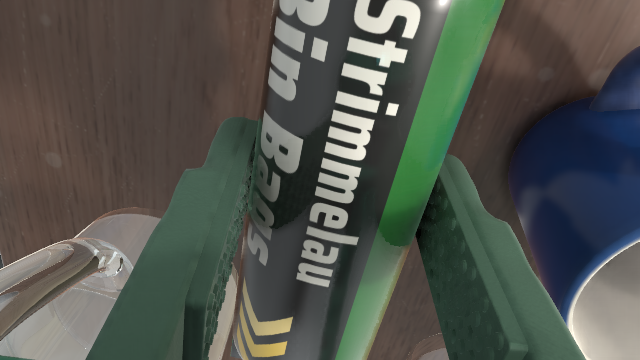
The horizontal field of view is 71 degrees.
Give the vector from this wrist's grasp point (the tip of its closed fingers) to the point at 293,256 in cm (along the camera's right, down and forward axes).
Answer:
(-1.2, 2.8, -3.3)

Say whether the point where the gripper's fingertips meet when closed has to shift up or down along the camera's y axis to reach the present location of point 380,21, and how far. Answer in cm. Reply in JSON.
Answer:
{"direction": "up", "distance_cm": 1.9}

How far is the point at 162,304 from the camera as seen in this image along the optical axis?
2.65 inches

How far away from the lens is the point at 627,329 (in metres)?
0.18

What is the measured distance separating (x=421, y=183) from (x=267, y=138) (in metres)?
0.04

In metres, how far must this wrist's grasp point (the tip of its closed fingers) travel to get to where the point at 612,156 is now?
0.10

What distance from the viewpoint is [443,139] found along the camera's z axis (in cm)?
10.1

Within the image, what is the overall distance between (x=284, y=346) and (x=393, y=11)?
9.6cm

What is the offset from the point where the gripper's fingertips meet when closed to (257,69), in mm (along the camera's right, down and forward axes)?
(-36, -45, 72)

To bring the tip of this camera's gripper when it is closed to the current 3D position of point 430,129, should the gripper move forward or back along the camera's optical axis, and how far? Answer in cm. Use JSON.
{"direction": "back", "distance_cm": 5.1}

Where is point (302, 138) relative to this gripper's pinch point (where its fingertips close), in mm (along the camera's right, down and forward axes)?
(-10, 0, -49)

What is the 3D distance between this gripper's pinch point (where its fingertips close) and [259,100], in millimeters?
94

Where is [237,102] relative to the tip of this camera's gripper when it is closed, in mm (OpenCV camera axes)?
(-48, -31, 83)

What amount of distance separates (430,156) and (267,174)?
0.127 ft

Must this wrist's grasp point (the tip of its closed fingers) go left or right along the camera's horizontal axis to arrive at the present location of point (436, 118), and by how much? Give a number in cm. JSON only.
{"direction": "right", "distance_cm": 1.9}

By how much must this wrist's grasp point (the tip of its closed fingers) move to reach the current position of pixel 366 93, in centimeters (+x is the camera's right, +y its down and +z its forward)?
(0.3, -0.8, -5.8)

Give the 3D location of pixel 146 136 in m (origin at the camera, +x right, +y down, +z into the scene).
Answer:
(-0.096, -0.024, 0.247)

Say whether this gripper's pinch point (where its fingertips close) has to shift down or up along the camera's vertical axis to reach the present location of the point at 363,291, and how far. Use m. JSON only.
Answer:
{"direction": "down", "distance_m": 0.039}

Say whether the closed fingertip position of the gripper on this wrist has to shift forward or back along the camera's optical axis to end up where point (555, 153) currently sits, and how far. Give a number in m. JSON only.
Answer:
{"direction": "forward", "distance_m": 0.035}

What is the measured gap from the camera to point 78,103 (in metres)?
0.24
